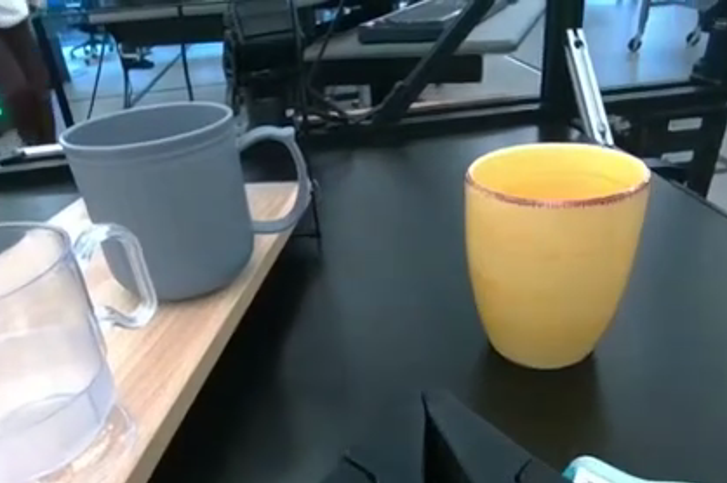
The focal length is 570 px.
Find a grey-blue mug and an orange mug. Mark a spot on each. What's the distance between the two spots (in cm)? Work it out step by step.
Grey-blue mug: at (166, 191), depth: about 27.5 cm
Orange mug: at (557, 252), depth: about 26.0 cm
Offset across the image: about 18.9 cm
Depth offset = 27.5 - 26.0 = 1.5 cm
Straight-line distance = sqrt(offset across the image^2 + depth offset^2) = sqrt(18.9^2 + 1.5^2) = 19.0 cm
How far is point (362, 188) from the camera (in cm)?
57.4
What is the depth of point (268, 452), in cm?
28.4
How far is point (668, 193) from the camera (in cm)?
50.4
